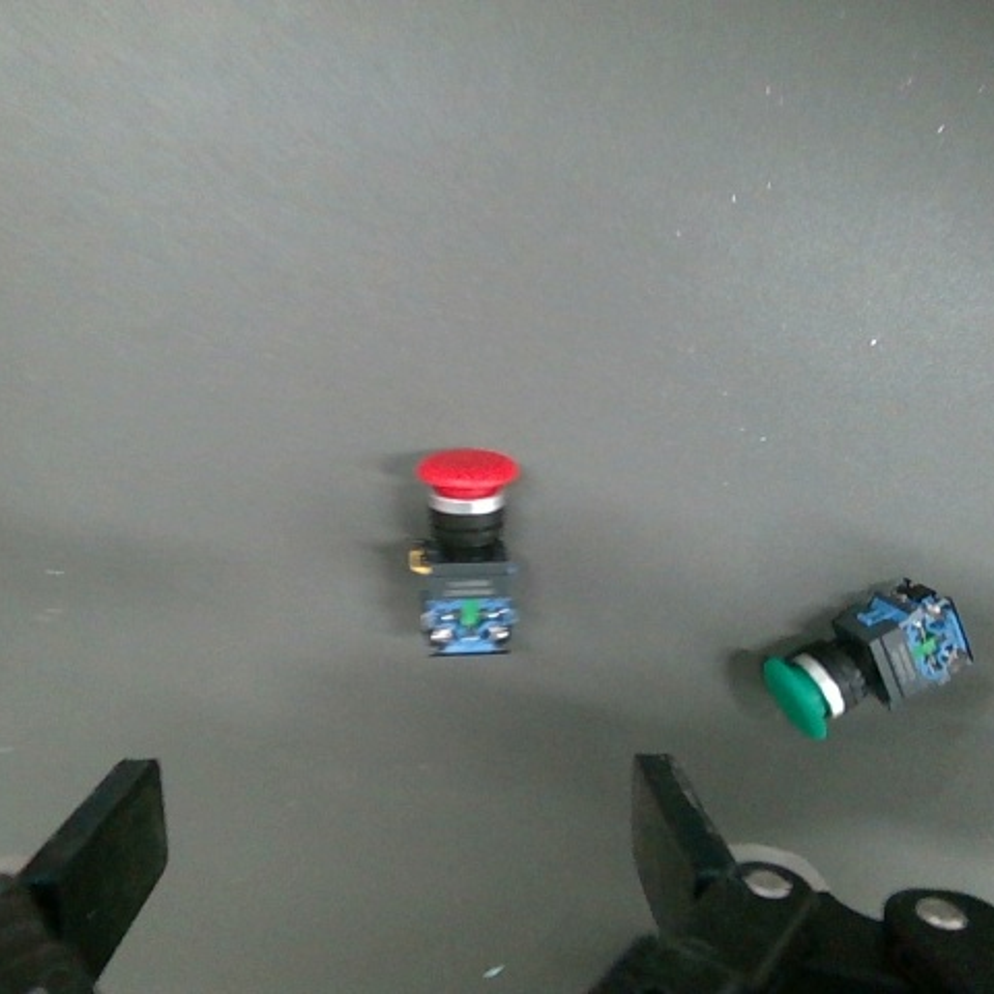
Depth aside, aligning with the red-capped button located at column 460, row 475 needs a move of 1 cm right and 6 cm up.
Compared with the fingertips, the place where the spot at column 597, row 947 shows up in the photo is lower.
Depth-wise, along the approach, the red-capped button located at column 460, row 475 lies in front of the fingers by 14 cm.
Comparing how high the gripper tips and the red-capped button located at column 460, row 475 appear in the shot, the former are lower.
